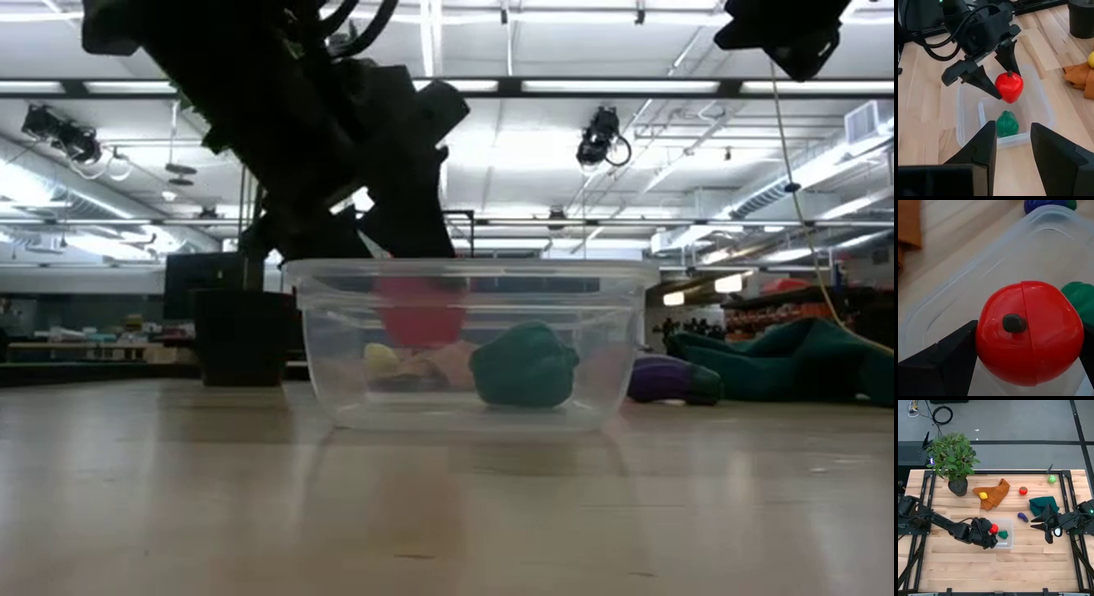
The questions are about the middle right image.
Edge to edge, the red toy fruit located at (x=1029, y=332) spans 5 cm.
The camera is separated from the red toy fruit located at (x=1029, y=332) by 8 cm.
